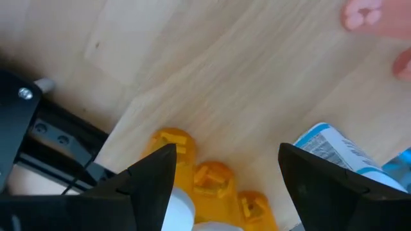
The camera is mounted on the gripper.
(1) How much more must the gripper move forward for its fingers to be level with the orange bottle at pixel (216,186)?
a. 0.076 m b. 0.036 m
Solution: b
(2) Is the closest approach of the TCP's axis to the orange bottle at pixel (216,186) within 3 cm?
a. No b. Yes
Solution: a
